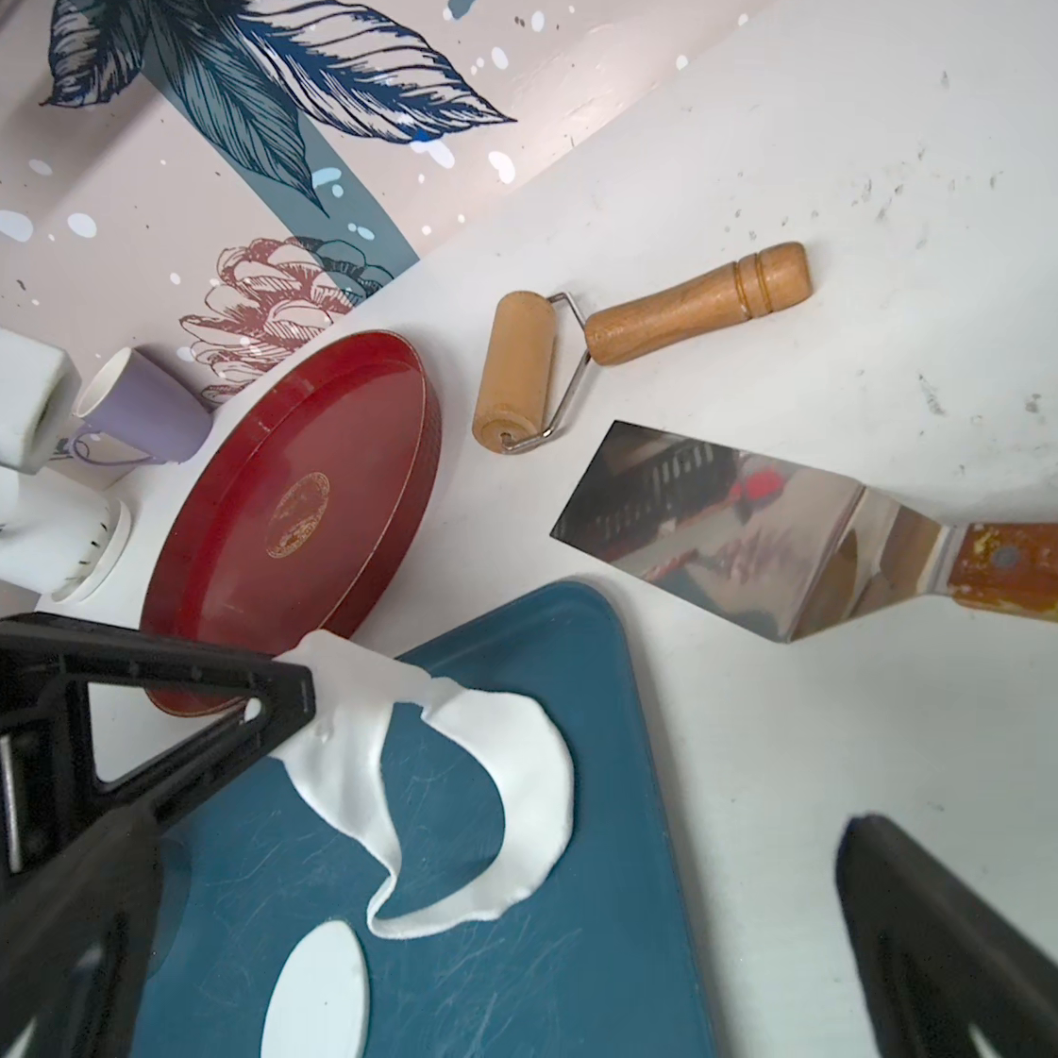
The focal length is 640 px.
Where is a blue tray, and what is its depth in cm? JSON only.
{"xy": [576, 977], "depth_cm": 22.2}
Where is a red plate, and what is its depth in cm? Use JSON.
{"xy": [299, 517], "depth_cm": 49.2}
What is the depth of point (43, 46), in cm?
49.2
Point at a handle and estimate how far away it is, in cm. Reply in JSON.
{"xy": [759, 285], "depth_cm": 30.8}
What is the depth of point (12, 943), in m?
0.063
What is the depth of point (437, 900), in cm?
26.5
